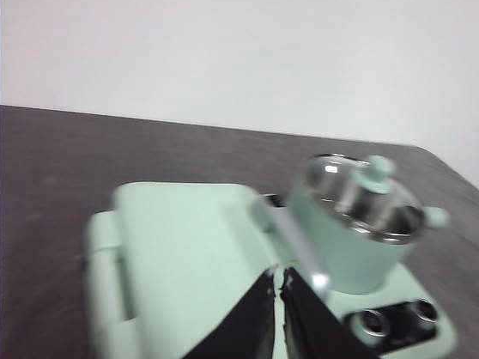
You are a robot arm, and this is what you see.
In the pointing direction, the distance still to close between the jaws and the lid at x=357, y=191 is 30.5 cm.
Measured left/right from the fingertips, the lid at x=357, y=191 sits 8.7 cm right.
